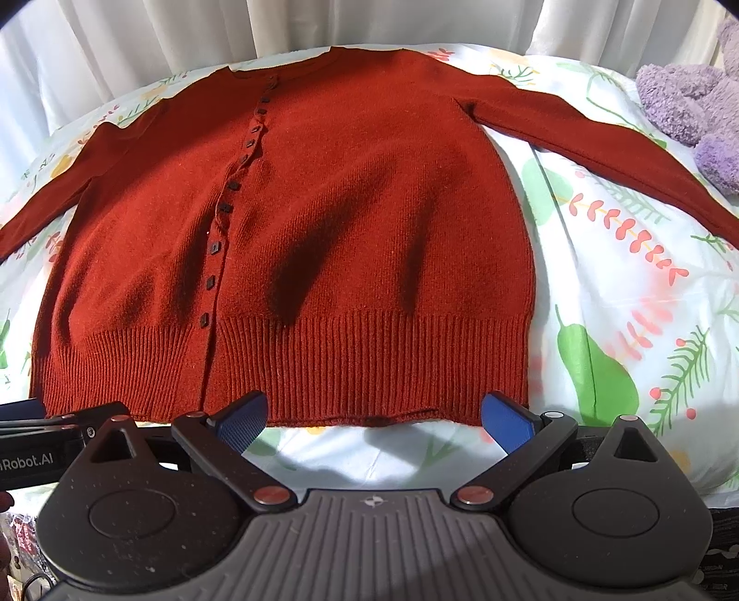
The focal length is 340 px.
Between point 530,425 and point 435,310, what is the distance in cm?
12.2

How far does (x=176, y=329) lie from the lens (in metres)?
0.21

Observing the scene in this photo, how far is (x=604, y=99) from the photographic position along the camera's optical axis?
319 millimetres

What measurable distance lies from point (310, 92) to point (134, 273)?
0.29 m

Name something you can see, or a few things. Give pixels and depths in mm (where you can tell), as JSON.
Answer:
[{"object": "purple plush toy", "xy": [688, 115]}, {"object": "rust-red knitted cardigan", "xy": [350, 222], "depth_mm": 240}, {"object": "floral sheet", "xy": [623, 323], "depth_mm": 201}]

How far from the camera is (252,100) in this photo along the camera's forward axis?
34.8 centimetres

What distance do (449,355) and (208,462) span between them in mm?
156

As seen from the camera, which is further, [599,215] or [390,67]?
[390,67]

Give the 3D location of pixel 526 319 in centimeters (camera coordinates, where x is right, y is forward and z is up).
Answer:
(9.2, 19.6, -0.2)

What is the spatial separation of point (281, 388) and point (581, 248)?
237mm

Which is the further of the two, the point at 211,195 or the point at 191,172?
the point at 191,172

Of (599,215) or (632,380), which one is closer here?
(632,380)

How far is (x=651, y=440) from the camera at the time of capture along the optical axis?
65 millimetres

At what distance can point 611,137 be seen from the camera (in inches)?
11.11

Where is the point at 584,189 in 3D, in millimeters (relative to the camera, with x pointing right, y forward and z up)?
(184, 248, 111)

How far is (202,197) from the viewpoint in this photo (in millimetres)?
262

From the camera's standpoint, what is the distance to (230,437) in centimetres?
9.7

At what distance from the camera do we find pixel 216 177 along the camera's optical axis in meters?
0.28
